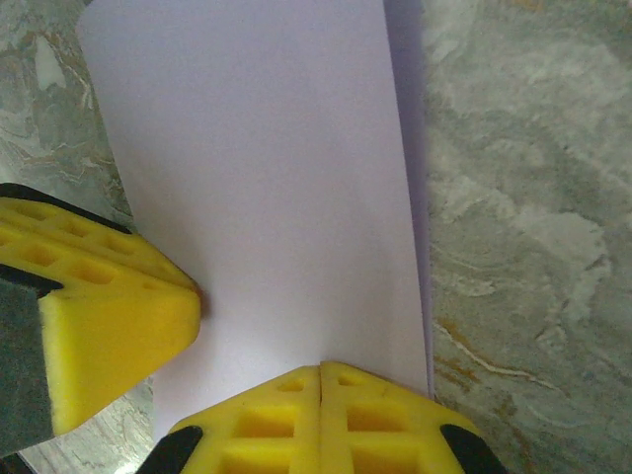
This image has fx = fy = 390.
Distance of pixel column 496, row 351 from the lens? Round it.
7 cm

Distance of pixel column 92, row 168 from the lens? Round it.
14 cm

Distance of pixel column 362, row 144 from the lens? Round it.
7 cm

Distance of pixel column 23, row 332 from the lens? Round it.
8 cm

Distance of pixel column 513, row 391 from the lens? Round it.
7 cm

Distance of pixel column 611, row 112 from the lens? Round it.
5 cm

